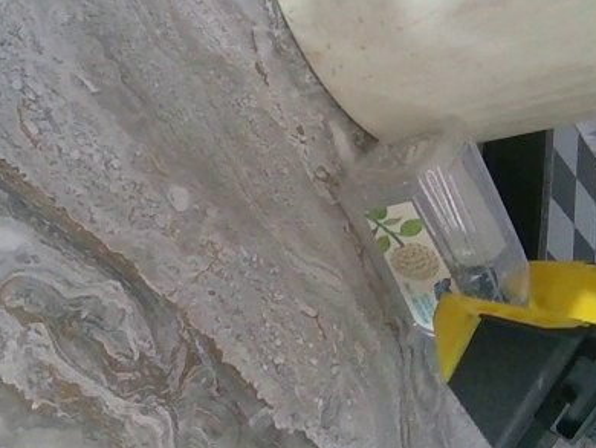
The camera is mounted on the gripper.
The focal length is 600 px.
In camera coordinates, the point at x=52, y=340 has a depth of 7 inches.
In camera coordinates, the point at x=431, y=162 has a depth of 11 inches.
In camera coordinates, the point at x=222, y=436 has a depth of 9 inches.
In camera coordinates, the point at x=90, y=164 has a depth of 8 inches.
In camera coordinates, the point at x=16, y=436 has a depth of 7 inches.
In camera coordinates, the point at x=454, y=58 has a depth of 11 inches.
